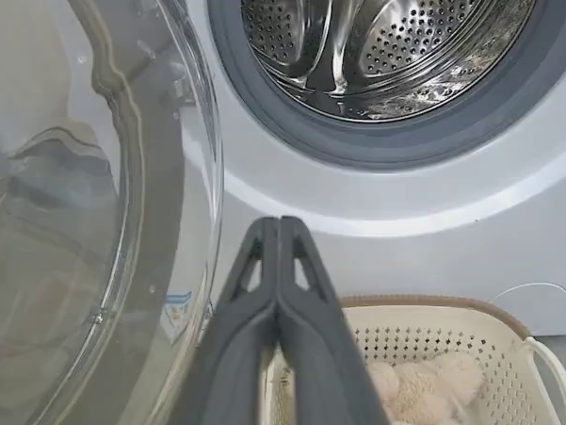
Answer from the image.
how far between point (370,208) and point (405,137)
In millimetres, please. 92 mm
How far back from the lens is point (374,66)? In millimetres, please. 815 mm
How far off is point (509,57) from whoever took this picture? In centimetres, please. 45.8 cm
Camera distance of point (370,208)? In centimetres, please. 53.6 cm
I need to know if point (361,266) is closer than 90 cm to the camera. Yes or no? Yes
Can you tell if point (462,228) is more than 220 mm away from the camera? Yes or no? Yes
